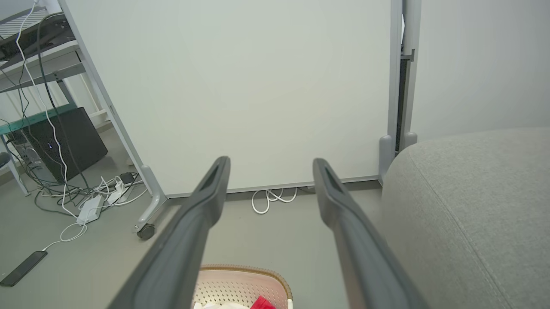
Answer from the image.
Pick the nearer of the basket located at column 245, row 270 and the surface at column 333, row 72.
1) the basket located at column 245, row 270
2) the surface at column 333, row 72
1)
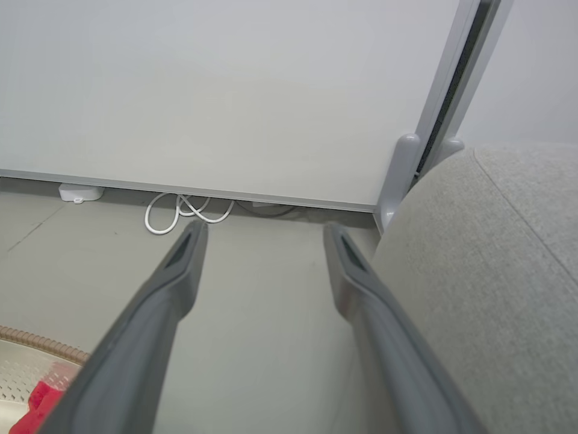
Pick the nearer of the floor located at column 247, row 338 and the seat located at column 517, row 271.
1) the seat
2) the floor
1)
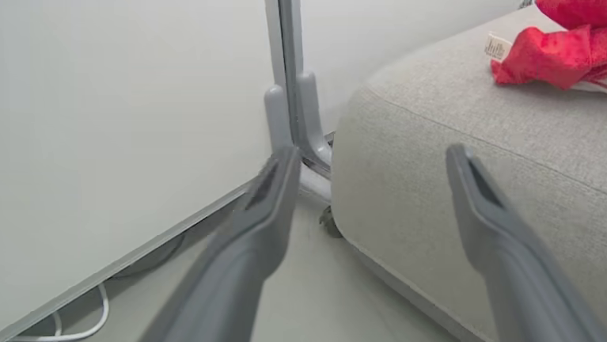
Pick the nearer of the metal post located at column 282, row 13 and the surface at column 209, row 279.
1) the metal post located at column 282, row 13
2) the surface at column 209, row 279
2)
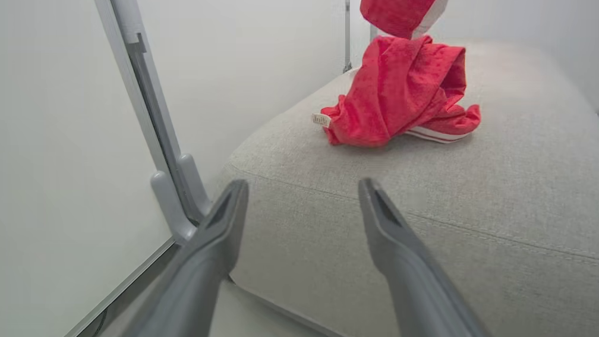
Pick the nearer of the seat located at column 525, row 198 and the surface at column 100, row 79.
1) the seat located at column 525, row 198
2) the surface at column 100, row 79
1)
